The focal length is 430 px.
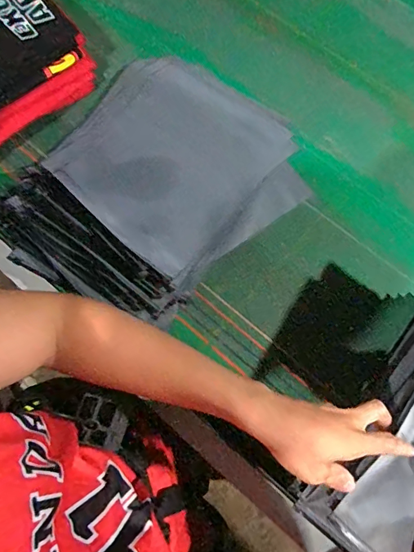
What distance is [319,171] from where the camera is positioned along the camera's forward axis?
72.6cm

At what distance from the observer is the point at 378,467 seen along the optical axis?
16.89 inches

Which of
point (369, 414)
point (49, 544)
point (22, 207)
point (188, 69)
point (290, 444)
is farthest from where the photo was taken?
point (188, 69)

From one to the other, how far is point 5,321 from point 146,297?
0.292m

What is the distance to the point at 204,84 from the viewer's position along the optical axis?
761 millimetres

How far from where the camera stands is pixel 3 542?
0.254m

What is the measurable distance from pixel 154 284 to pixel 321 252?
26.3cm

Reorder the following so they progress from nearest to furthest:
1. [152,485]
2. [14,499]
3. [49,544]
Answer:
[14,499]
[49,544]
[152,485]

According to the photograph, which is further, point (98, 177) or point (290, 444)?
point (98, 177)

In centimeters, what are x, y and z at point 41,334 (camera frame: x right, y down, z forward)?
(-14.2, 5.0, 37.0)

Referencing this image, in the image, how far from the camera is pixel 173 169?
73.9 centimetres

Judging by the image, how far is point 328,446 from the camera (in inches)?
15.08

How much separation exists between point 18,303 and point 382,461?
0.379 meters

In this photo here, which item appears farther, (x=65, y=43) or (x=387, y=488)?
(x=65, y=43)

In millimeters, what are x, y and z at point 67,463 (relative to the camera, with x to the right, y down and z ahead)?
(-128, 172, 392)

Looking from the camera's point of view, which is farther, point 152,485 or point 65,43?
point 65,43

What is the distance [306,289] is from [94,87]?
0.503m

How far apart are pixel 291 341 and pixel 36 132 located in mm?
537

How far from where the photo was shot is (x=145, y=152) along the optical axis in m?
0.743

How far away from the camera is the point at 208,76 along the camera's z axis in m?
0.768

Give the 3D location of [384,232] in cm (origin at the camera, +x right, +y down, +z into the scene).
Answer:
(29.2, -7.1, 71.1)

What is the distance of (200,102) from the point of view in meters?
0.752

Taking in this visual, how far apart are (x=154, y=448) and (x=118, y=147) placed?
1.589 feet
